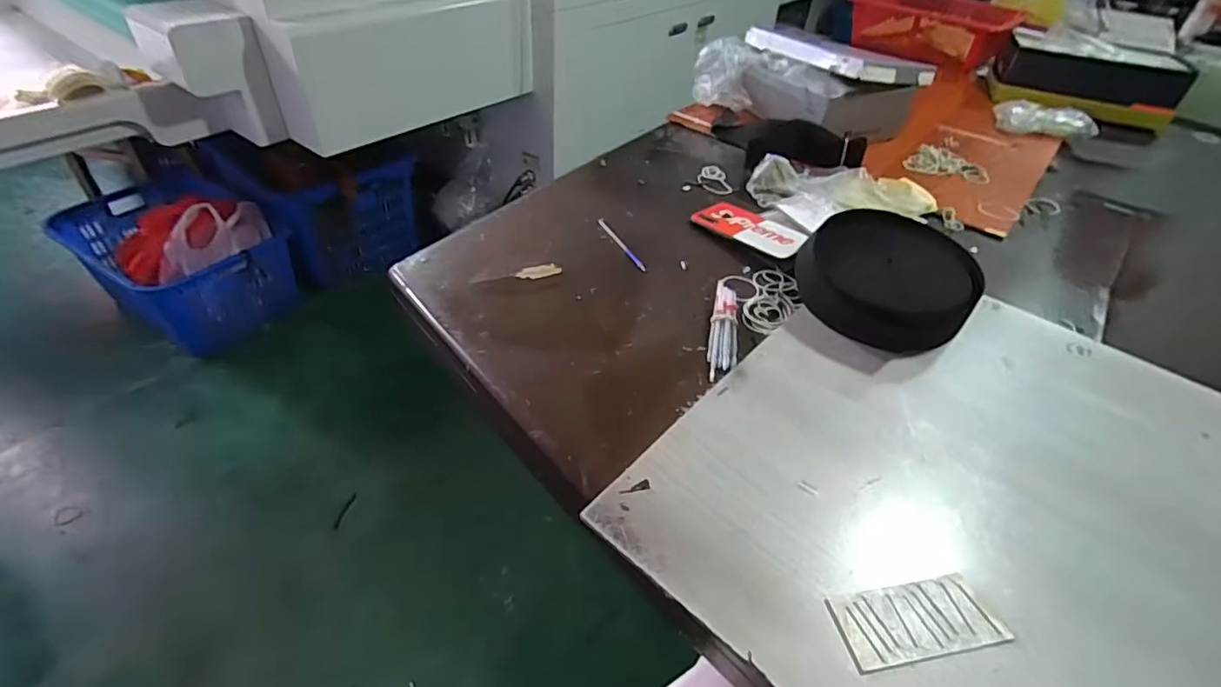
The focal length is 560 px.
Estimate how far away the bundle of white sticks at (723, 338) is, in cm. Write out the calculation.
Edge pixels: (721, 279), (715, 381)
True span ≈ 11.3 cm
Span in pixels = √((721 − 715)² + (381 − 279)²) = 102 px
Depth = focal length × true span ÷ span in pixels = 560 × 11.3 ÷ 102 = 62.0 cm
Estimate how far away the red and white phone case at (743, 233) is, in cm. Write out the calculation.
Edge pixels: (700, 210), (798, 250)
True span ≈ 14.2 cm
Span in pixels = √((798 − 700)² + (250 − 210)²) = 106 px
Depth = focal length × true span ÷ span in pixels = 560 × 14.2 ÷ 106 = 75.0 cm
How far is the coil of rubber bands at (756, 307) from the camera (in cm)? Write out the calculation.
Edge pixels: (733, 275), (766, 335)
True span ≈ 8.2 cm
Span in pixels = √((766 − 733)² + (335 − 275)²) = 68 px
Depth = focal length × true span ÷ span in pixels = 560 × 8.2 ÷ 68 = 67.5 cm
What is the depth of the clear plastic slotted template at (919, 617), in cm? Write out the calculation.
Edge pixels: (848, 653), (998, 619)
True span ≈ 10.9 cm
Span in pixels = √((998 − 848)² + (653 − 619)²) = 154 px
Depth = focal length × true span ÷ span in pixels = 560 × 10.9 ÷ 154 = 39.6 cm
